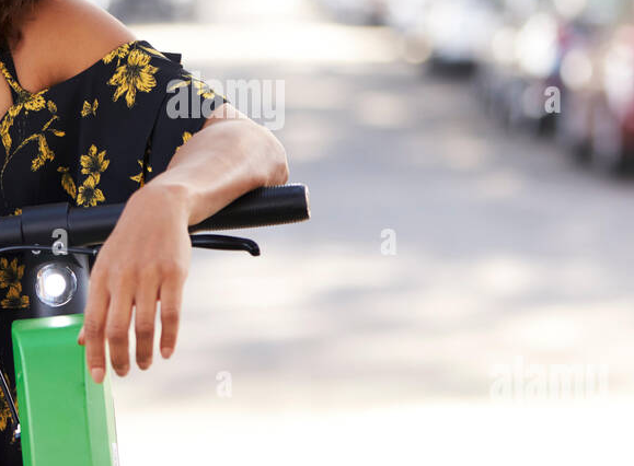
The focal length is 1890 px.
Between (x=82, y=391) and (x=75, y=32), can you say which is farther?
(x=75, y=32)

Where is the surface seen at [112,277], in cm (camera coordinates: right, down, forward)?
(-21, 4, 189)

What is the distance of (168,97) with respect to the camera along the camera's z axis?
7.67 ft

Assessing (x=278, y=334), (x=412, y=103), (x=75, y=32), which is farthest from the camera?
(x=412, y=103)

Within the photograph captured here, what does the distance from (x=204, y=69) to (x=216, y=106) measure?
25452 millimetres

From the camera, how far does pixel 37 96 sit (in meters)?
2.36

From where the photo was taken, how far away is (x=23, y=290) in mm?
2243

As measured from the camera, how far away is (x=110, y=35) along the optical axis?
242 centimetres

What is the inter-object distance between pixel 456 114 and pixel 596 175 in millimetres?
6751

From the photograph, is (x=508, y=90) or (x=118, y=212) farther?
(x=508, y=90)

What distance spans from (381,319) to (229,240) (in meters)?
7.37

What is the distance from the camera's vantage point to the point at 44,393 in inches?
73.9

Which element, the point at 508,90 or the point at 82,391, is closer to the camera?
the point at 82,391

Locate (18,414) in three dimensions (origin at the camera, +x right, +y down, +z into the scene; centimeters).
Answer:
(-32, 20, 203)

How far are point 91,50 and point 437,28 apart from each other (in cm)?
2665

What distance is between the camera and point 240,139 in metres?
2.26

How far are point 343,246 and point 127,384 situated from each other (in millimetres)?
4121

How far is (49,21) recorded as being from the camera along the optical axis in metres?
2.43

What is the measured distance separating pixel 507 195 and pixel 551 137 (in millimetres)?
5227

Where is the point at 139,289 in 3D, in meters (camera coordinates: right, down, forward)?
(-0.18, 0.06, 1.90)

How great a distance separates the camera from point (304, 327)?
923 centimetres

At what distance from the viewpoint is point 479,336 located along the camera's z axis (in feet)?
29.5

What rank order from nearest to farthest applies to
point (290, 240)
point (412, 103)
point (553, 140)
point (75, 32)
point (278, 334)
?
point (75, 32) → point (278, 334) → point (290, 240) → point (553, 140) → point (412, 103)
